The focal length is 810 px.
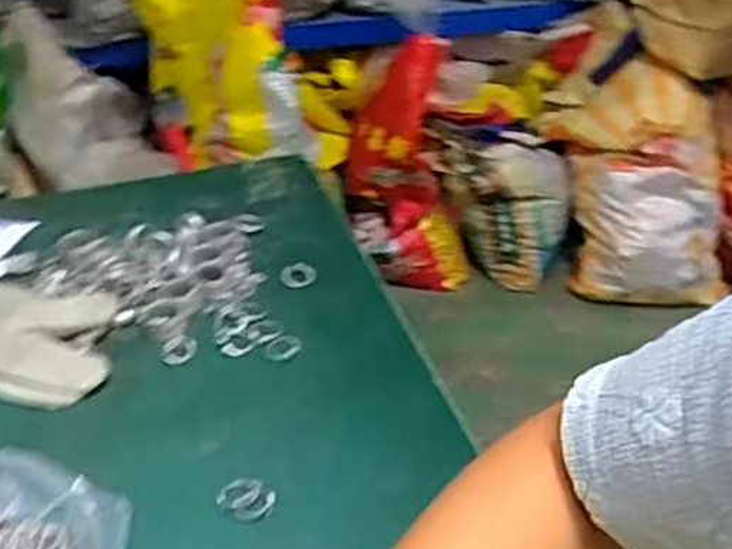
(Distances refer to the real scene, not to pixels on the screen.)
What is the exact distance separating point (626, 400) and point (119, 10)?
1.528 meters

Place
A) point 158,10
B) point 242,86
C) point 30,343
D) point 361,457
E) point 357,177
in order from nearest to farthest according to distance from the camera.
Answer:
1. point 361,457
2. point 30,343
3. point 158,10
4. point 242,86
5. point 357,177

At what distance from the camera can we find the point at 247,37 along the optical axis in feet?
5.008

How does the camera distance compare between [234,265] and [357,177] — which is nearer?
[234,265]

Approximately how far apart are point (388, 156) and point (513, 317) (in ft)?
1.518

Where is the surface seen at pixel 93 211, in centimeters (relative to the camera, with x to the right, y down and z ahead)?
(-24.2, -5.6, 72.2)

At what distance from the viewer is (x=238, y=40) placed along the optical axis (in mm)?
1527

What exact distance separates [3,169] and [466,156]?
96.8 cm

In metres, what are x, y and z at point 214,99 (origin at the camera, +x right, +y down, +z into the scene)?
(-0.304, -0.351, 1.614)

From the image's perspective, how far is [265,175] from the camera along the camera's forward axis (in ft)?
2.525

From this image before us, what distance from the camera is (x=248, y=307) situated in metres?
0.598

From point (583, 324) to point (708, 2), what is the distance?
2.374 feet

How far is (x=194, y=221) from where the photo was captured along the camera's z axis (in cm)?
66.2

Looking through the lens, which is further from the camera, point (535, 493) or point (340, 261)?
point (340, 261)

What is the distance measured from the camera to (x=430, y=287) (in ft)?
6.290

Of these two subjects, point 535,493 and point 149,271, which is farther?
point 149,271

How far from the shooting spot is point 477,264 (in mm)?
1919

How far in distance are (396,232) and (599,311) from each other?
492 millimetres

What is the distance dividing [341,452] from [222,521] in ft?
0.271

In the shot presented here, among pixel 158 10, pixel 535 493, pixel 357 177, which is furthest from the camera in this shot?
pixel 357 177

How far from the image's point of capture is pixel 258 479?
1.535 ft

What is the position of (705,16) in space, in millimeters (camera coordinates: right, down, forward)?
(696, -528, 1619)

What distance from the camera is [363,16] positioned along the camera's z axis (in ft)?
6.069
